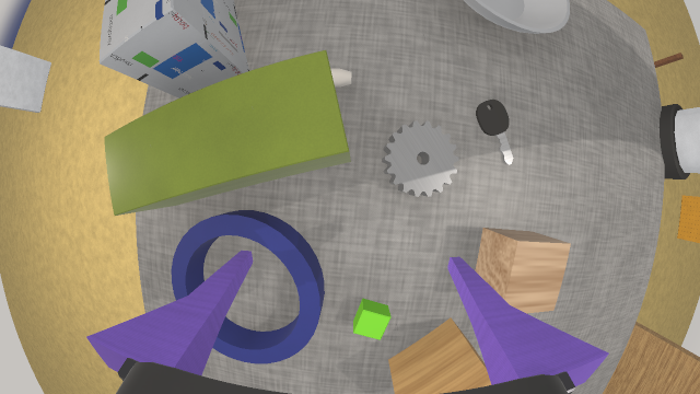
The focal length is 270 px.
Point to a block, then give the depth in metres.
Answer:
(229, 137), 0.101 metres

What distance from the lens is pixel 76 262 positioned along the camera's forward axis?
115.5 centimetres

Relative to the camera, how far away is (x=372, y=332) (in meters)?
0.151

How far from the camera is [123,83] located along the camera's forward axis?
1.076 m

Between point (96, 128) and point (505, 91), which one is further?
point (96, 128)

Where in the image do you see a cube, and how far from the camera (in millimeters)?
(371, 319), 150 millimeters

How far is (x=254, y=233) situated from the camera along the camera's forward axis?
0.465 ft

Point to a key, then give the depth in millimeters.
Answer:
[496, 125], 156 millimeters

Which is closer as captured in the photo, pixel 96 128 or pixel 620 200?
pixel 620 200

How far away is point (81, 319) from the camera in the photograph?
118.8 cm

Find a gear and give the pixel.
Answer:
[408,164]

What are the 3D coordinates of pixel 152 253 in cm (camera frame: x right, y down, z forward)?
(-15.2, 4.3, 16.9)

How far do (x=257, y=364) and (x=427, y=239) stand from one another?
157 millimetres

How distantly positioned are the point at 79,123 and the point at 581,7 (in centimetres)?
221.2

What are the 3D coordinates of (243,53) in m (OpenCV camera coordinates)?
(-0.070, -0.095, 0.153)

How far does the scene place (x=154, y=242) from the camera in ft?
0.552

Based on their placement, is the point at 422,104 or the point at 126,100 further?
the point at 126,100

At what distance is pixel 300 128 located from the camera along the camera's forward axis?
0.330 feet

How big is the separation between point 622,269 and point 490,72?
0.233 meters

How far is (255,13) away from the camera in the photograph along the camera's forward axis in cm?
15.6

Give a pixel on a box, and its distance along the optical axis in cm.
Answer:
(173, 43), 8.8 cm

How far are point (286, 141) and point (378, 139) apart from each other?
7.5 cm
